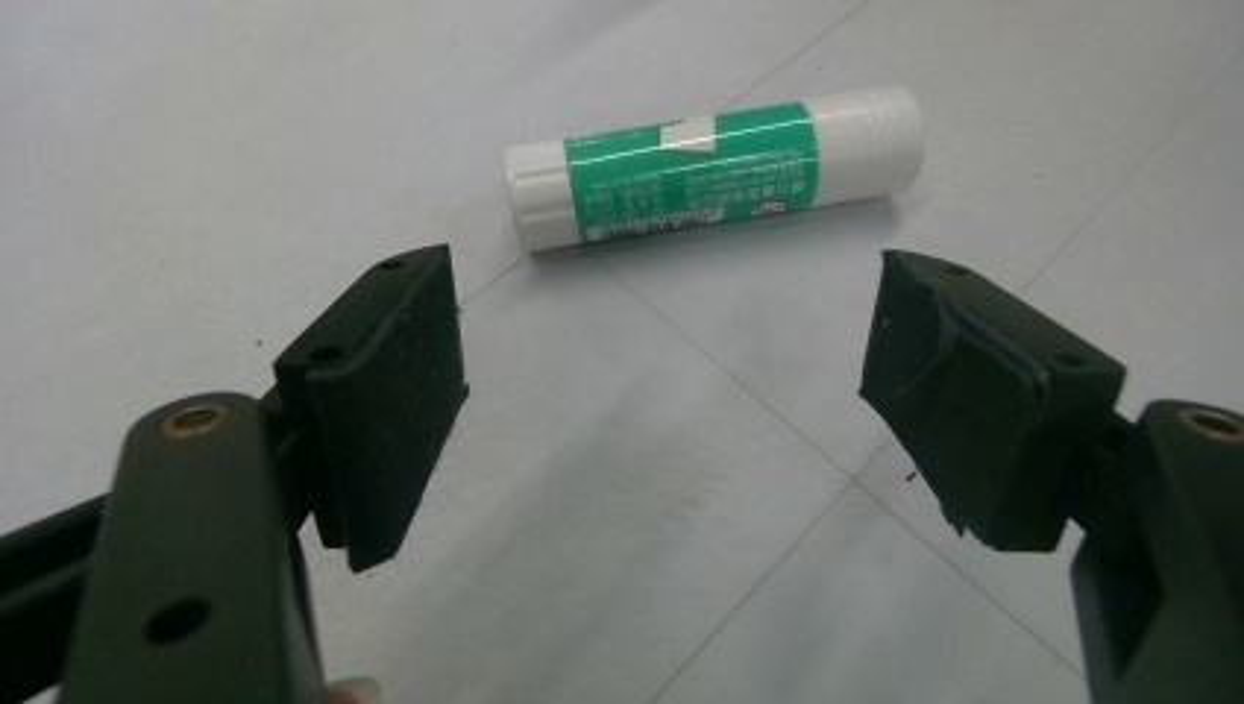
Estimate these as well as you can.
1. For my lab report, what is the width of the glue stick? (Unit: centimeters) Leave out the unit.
2.4
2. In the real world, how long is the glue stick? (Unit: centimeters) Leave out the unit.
9.6
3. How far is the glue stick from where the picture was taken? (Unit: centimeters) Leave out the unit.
14.6
